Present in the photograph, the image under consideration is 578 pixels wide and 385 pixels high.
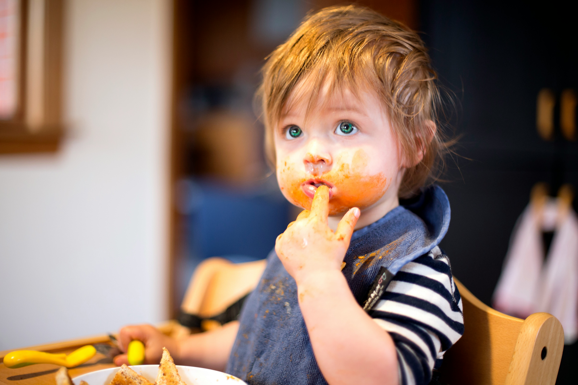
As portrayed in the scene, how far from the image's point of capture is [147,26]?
1638mm

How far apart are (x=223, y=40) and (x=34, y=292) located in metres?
1.73

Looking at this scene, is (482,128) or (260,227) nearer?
(482,128)

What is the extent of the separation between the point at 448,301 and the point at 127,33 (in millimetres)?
1546

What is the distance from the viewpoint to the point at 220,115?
2562 mm

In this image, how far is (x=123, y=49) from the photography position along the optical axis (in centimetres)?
153

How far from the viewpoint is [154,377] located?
0.45m

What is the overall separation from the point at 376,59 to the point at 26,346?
62 cm

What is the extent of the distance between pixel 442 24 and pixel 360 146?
2.95 ft

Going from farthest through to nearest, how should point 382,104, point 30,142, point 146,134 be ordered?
point 146,134 → point 30,142 → point 382,104

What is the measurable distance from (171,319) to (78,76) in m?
1.06

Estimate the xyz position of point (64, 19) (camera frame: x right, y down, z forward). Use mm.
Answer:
(-734, -567, 1321)

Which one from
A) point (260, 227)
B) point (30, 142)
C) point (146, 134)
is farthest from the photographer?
point (260, 227)

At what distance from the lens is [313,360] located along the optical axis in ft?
1.54

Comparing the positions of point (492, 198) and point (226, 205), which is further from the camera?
point (226, 205)

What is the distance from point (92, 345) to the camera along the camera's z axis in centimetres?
58

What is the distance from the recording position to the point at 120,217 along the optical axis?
156 cm

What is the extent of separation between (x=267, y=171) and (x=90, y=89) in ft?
3.86

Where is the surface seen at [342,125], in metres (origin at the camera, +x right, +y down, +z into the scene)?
(0.06, -0.08, 0.48)

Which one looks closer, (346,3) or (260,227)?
(346,3)

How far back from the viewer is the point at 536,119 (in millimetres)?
1416

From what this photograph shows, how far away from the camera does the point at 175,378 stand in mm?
410

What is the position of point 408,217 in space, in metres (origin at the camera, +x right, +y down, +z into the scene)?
(0.16, 0.03, 0.54)
